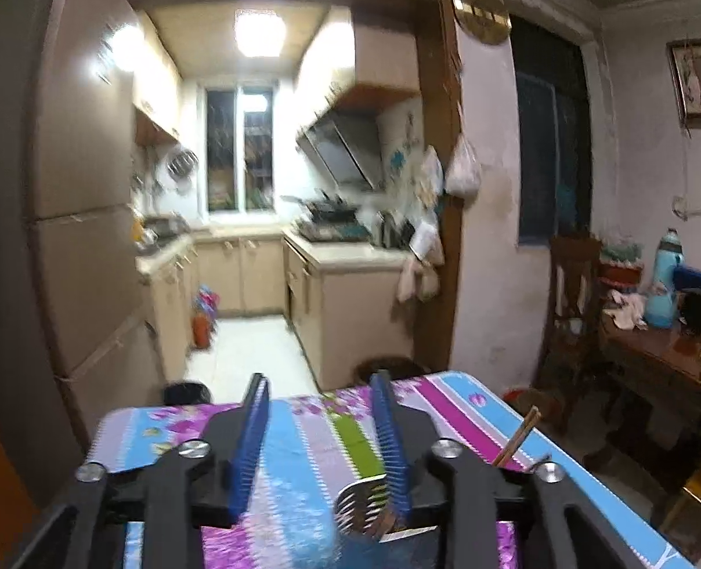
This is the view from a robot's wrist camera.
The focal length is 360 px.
Query: What depth would a depth sensor at the camera report for the holder seen at (x=378, y=536)?
Result: Maybe 24 centimeters.
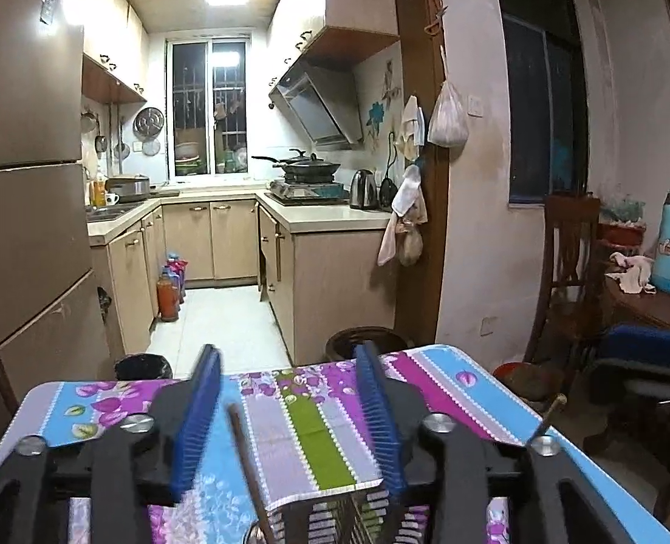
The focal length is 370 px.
Query: What depth would a depth sensor at the camera report for the perforated metal utensil holder seen at (x=337, y=538)?
Result: Maybe 24 centimeters.
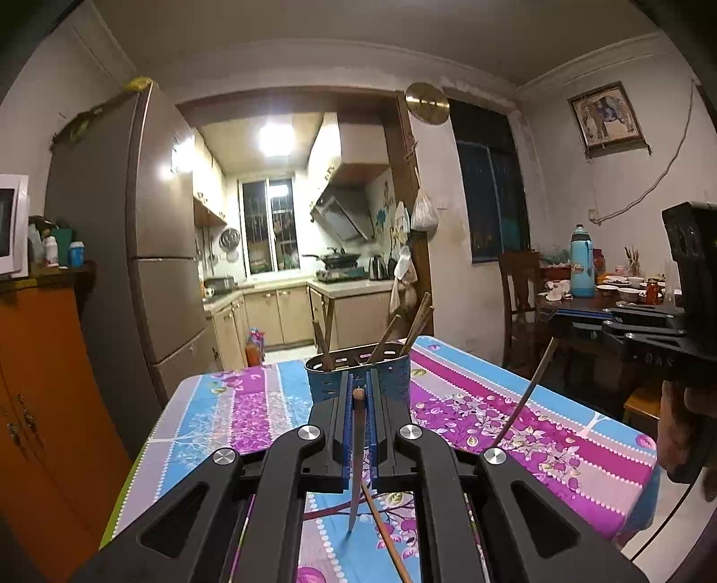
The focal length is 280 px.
Query: What depth would a depth sensor at the camera report for the flowered tablecloth seen at (x=224, y=418)?
Result: Maybe 47 centimeters.
